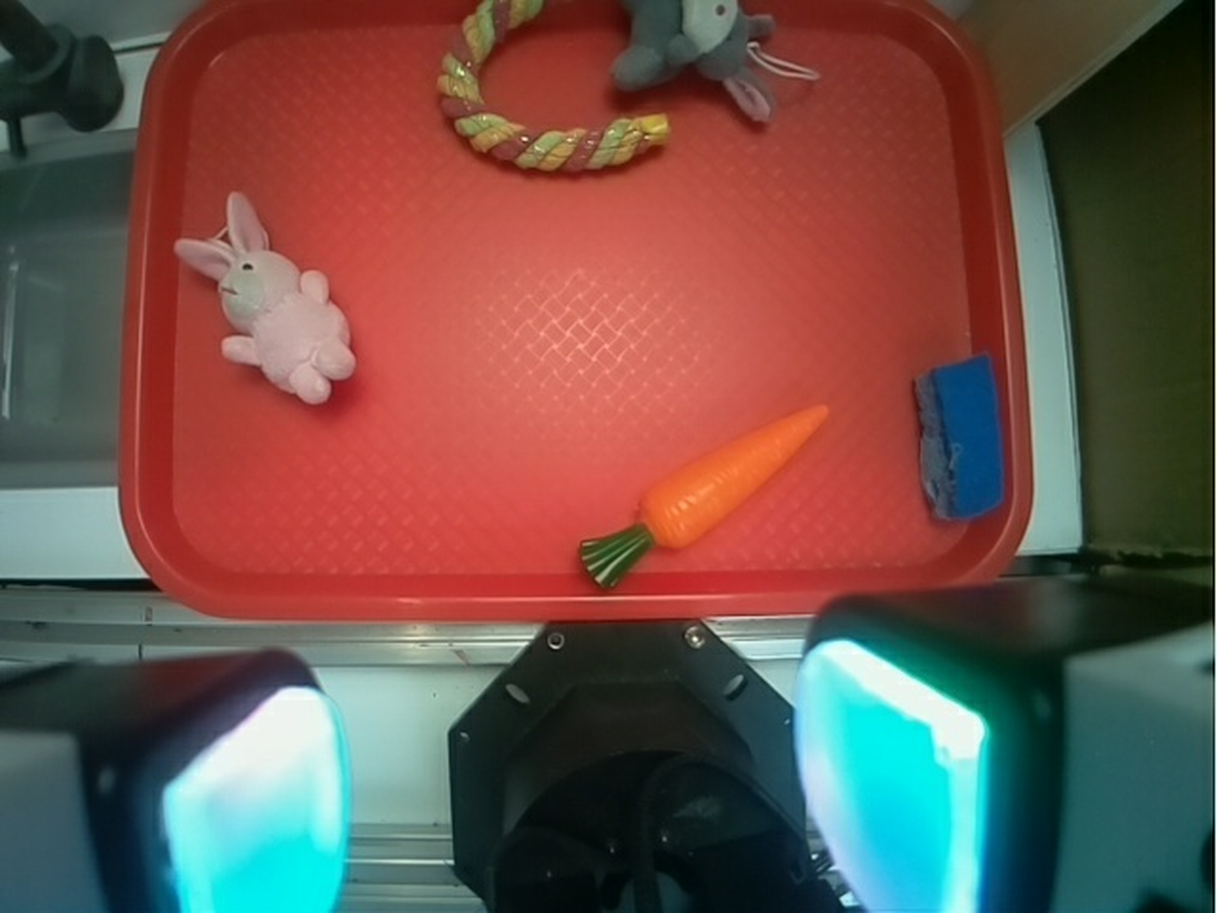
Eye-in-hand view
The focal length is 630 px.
Q: With respect to the picture, does the red tray at (550, 341) head down or up to reach the carrot?
1: down
2: up
A: 1: down
Q: Relative to the red tray at (550, 341), where is the blue sponge at (963, 436) along the camera's left/right, up/down and forward/back axes?
1: right: 177 mm, then down: 43 mm, then back: 18 mm
2: left: 177 mm, then down: 43 mm, then back: 18 mm
3: right: 177 mm, then up: 43 mm, then back: 18 mm
4: left: 177 mm, then up: 43 mm, then back: 18 mm
A: 1: right: 177 mm, then down: 43 mm, then back: 18 mm
Q: Would the robot find the blue sponge too wide for its fingers, which open to 20 mm?
1: No
2: Yes
A: 2: Yes
Q: The carrot: which way does the blue sponge have to move to get there, right or left?
1: right
2: left
A: 2: left
